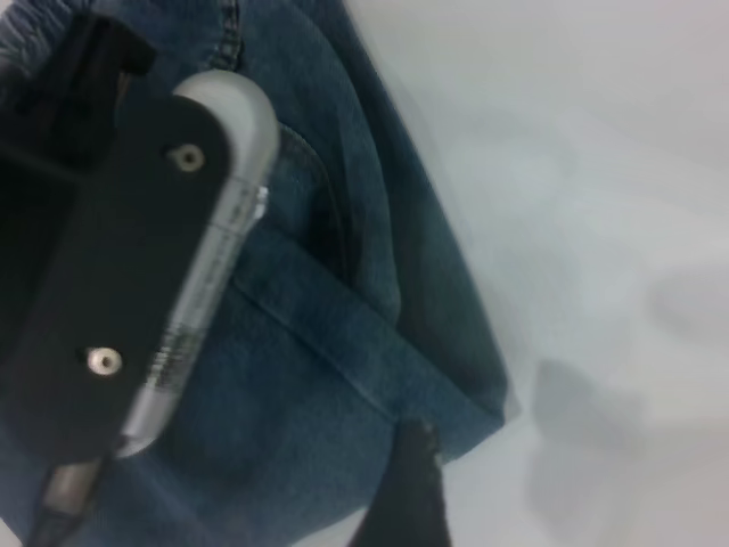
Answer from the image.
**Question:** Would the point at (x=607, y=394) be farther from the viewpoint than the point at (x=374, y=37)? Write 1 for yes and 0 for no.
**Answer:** 0

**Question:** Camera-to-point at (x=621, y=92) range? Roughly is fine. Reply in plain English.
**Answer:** It's roughly 24 centimeters from the lens.

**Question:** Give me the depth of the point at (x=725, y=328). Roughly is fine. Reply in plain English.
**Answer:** Looks like 22 centimeters.

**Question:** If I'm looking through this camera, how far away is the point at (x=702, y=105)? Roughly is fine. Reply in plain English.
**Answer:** The depth is 23 centimeters.

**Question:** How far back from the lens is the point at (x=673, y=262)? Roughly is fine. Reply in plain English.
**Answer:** Around 23 centimeters.

